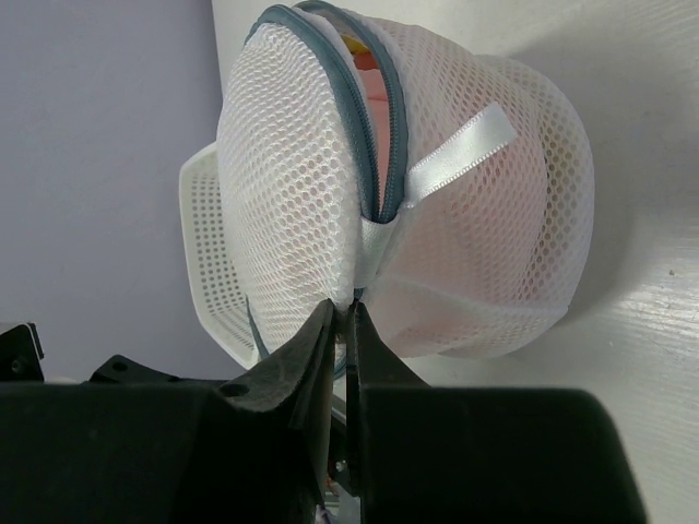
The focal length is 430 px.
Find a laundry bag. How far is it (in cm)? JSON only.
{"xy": [406, 174], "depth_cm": 12.9}
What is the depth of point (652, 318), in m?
0.184
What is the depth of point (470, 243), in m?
0.156
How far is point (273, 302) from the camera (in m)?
0.177
